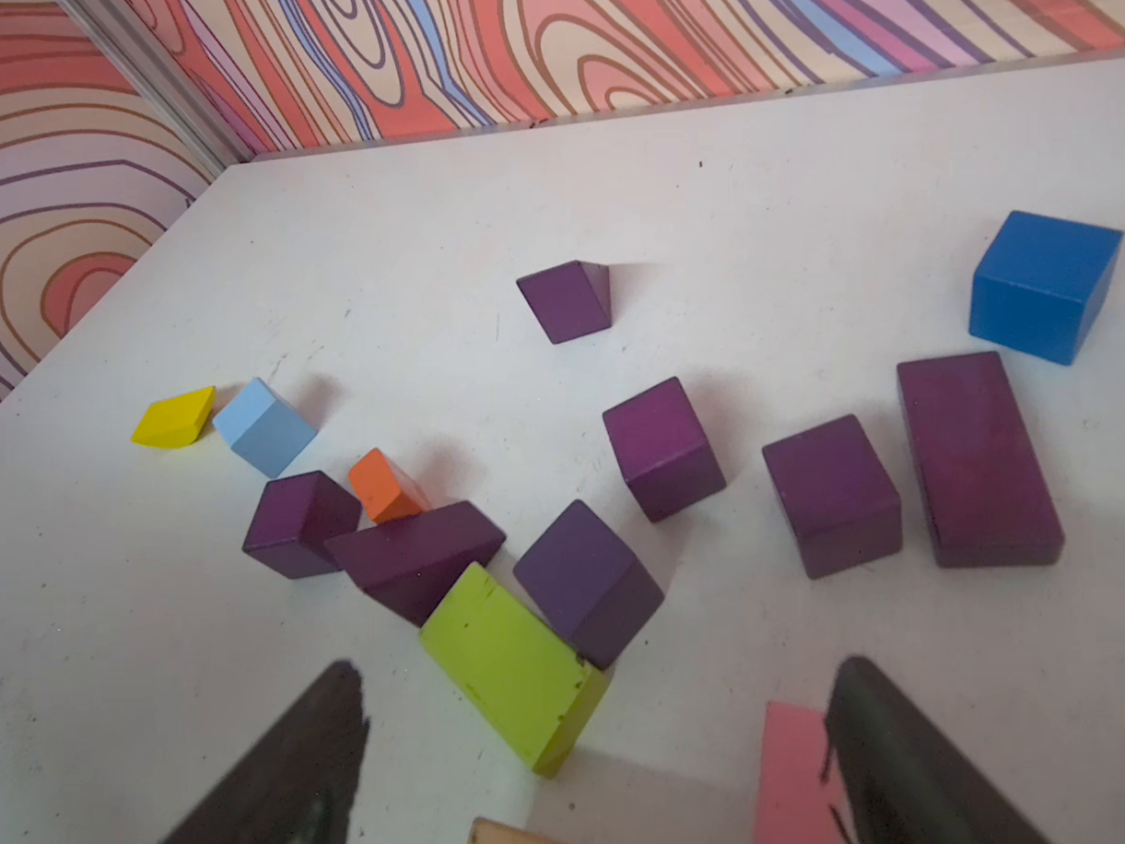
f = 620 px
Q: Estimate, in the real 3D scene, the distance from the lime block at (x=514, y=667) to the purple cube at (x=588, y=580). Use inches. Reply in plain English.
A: A string stretched from the lime block at (x=514, y=667) to the purple cube at (x=588, y=580) would measure 1.5in.
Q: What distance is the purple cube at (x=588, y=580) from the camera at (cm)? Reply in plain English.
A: Along the camera's viewing axis, the purple cube at (x=588, y=580) is 18.5cm out.
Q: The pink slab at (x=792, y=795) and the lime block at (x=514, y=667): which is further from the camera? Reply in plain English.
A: When the pink slab at (x=792, y=795) and the lime block at (x=514, y=667) are compared by camera distance, the farther is the lime block.
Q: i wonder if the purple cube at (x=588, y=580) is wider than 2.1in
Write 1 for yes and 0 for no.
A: 0
